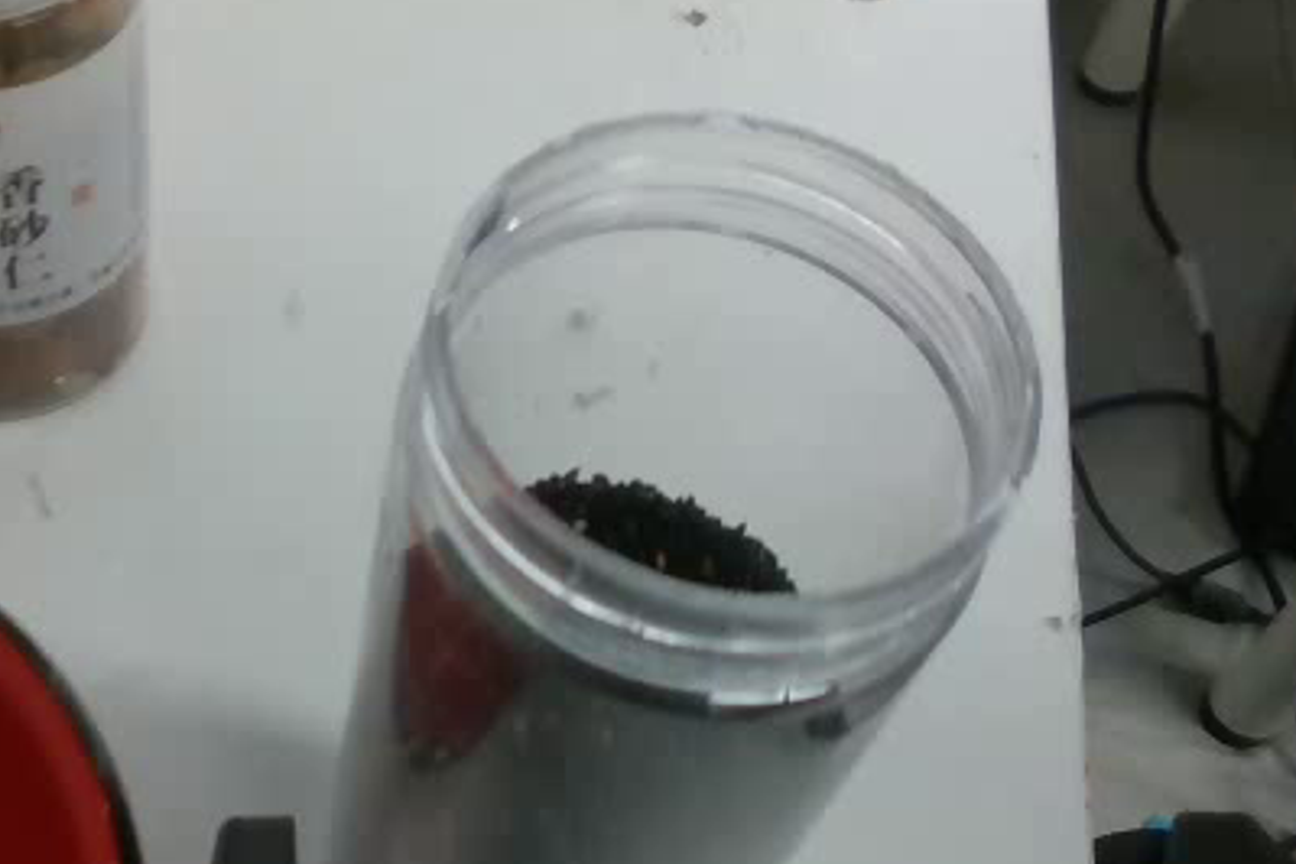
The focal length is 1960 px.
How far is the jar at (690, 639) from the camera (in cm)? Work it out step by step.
True span ≈ 5.8 cm
Opposite edges: (379, 525), (892, 713)
Span in pixels = √((892 - 379)² + (713 - 525)²) = 546 px
Distance = focal length × true span / span in pixels = 1960 × 5.8 / 546 = 20.8 cm
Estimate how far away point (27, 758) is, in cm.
29.7
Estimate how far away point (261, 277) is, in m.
0.418
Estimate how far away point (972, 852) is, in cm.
36.6
